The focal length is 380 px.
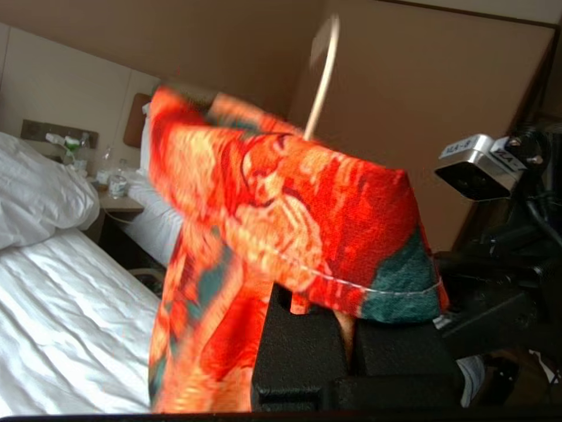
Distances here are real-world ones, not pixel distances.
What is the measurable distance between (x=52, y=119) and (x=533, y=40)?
8.695ft

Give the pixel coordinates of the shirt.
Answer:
(292,217)

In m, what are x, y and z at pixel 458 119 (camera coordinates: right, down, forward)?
(1.162, -0.602, 2.455)

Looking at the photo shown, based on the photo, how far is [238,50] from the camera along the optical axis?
98.04 inches

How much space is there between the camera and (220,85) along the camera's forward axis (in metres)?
2.496

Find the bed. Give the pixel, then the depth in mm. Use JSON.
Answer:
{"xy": [23, 328], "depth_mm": 736}

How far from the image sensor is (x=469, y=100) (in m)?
2.407

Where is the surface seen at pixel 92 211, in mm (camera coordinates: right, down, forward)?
(-600, 3, 1218)

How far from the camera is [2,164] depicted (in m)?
0.946

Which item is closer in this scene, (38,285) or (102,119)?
(38,285)

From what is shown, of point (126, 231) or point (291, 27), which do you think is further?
point (291, 27)

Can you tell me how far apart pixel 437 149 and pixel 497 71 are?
1.900ft

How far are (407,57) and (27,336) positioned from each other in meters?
2.678

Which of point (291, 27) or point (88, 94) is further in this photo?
point (291, 27)

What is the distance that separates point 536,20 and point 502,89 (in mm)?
421

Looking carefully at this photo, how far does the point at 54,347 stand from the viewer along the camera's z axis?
71.3 centimetres

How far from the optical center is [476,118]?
7.855 feet

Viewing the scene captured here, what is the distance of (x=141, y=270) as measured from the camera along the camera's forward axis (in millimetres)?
1679

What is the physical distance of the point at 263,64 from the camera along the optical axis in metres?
2.729
